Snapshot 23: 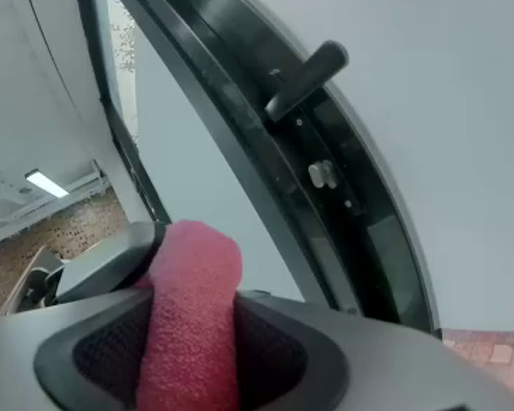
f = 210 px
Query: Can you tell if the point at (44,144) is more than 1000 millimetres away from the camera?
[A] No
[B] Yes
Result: [B] Yes
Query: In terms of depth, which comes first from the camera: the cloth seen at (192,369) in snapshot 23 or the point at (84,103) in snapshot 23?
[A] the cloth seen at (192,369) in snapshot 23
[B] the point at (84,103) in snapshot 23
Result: [A] the cloth seen at (192,369) in snapshot 23
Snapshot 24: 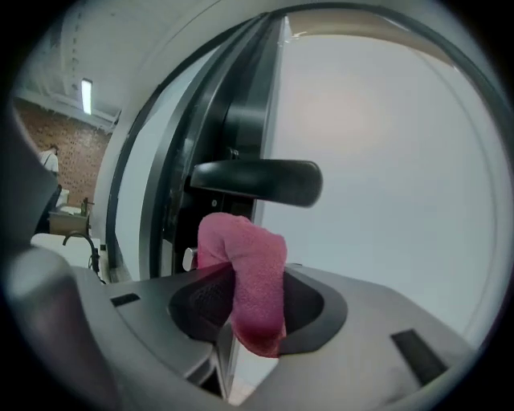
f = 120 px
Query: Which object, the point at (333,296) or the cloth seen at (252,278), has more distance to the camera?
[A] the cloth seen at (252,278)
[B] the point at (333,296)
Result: [A] the cloth seen at (252,278)
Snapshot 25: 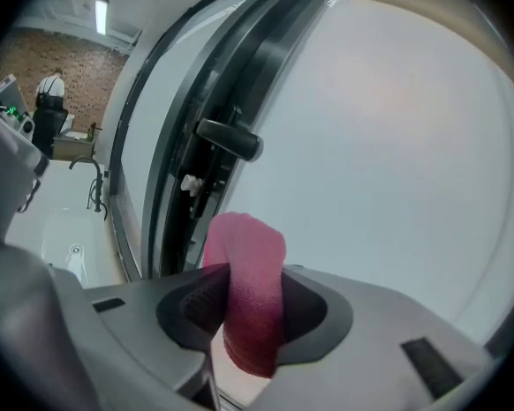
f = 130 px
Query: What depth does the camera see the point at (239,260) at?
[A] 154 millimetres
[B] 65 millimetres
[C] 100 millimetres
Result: [C] 100 millimetres
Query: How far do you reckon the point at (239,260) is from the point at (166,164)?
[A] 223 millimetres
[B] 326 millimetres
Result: [A] 223 millimetres
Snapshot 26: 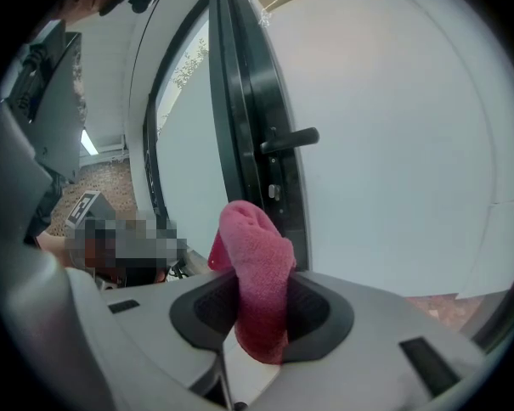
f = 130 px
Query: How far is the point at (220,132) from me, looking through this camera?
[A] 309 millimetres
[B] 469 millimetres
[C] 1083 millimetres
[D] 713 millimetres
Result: [A] 309 millimetres
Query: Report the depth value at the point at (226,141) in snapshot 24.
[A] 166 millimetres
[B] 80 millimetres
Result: [A] 166 millimetres
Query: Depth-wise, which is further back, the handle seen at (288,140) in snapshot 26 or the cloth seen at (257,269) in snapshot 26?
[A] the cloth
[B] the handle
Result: [B] the handle
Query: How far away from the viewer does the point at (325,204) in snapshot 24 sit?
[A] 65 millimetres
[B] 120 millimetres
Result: [B] 120 millimetres
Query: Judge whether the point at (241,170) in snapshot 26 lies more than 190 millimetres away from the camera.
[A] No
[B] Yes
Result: [B] Yes
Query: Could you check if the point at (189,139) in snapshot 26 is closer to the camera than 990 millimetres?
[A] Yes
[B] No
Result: [A] Yes
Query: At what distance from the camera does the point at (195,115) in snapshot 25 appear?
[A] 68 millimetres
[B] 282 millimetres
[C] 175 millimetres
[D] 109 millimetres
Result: [C] 175 millimetres
